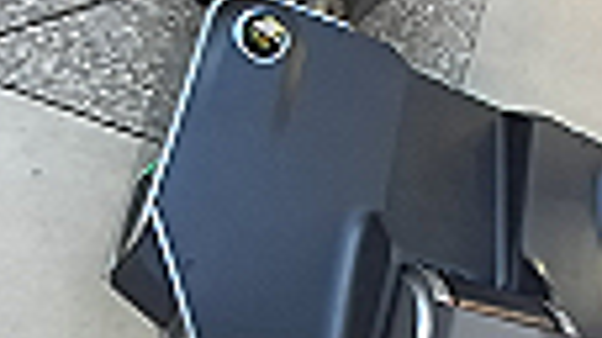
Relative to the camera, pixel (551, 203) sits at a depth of sixty-one centimetres.
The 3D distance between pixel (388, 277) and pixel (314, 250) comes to eight centimetres.
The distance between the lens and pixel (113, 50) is seventy-two centimetres.
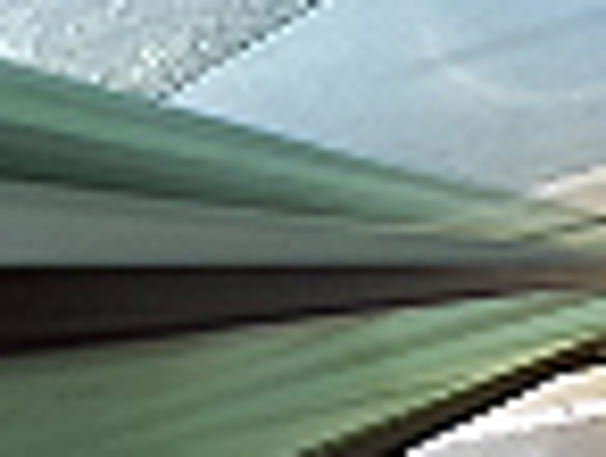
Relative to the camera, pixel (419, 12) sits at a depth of one hundred three centimetres.
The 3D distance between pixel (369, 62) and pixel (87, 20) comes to fifty-three centimetres.
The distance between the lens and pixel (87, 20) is one hundred twenty-eight centimetres.
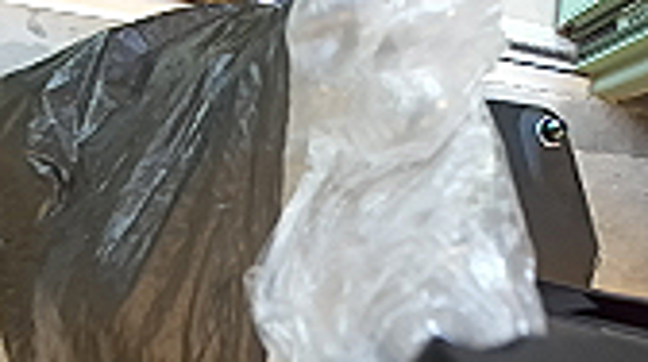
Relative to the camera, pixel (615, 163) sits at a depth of ninety-seven centimetres.
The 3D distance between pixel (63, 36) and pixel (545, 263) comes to ninety-one centimetres.
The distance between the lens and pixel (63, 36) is sixty-four centimetres.
